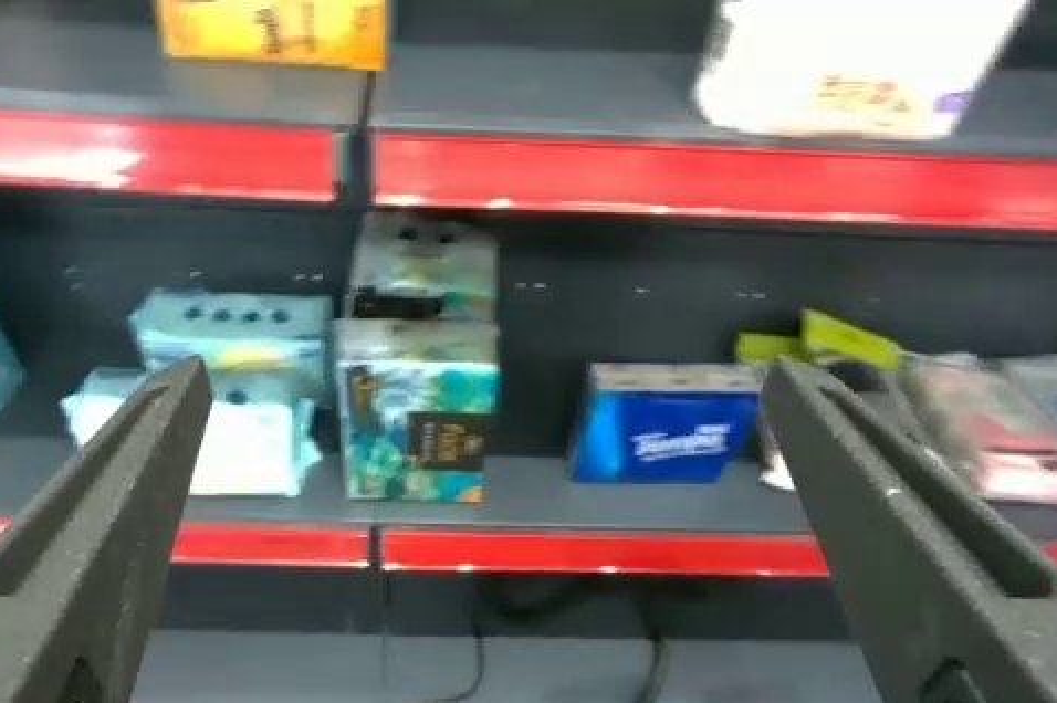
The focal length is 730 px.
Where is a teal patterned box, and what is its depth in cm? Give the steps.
Location: (421, 376)
Edge pixels: (341, 410), (494, 410)
Size in pixels = 494 − 341 = 153 px
True size ≈ 13.4 cm
Distance = focal length × true size / size in pixels = 730 × 13.4 / 153 = 63.9 cm
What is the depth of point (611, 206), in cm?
44.3
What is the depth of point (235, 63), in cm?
47.9
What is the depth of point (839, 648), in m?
1.077
